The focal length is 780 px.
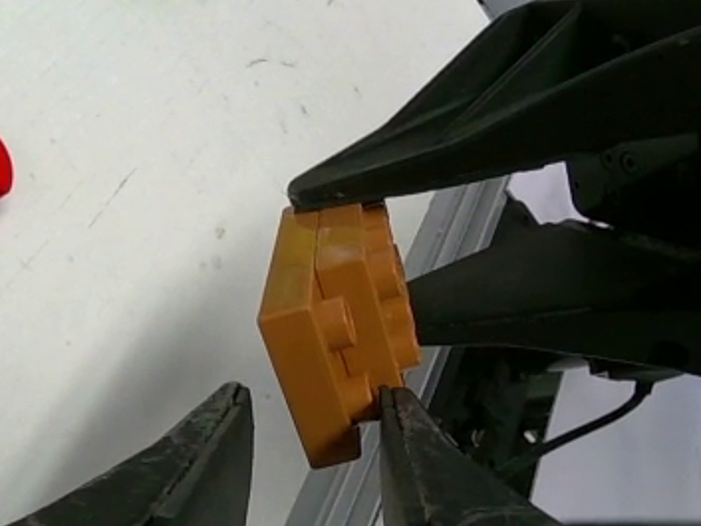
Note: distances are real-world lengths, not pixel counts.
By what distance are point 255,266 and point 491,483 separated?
0.30m

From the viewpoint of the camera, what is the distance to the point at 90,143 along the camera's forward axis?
335 mm

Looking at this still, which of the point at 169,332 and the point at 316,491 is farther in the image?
the point at 316,491

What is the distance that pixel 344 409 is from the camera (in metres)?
0.14

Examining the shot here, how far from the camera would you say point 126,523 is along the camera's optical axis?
3.13 inches

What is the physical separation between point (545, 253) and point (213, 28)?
26.0cm

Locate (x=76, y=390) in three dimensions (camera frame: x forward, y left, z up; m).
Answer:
(0.304, 0.108, -0.050)

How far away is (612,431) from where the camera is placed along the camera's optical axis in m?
0.61

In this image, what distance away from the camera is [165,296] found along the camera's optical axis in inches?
13.54

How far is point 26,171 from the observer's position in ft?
1.02

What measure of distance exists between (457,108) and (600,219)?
56 millimetres

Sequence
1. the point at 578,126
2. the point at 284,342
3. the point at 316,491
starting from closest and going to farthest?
the point at 284,342 → the point at 578,126 → the point at 316,491

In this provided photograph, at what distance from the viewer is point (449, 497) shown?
3.46 inches

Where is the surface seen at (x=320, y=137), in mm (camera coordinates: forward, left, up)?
(443, 17, 69)

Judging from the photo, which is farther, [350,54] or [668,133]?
[350,54]

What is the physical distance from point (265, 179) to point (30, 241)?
13.3cm

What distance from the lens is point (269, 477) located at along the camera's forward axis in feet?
1.19

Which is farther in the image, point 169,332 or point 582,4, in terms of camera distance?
point 169,332

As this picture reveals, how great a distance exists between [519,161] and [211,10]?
28.5 cm

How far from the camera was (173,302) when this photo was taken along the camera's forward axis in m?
0.35

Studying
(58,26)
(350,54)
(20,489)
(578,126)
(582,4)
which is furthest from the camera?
(350,54)

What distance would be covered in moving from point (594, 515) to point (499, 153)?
476 mm

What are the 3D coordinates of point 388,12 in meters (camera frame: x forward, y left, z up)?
(0.519, -0.025, 0.162)
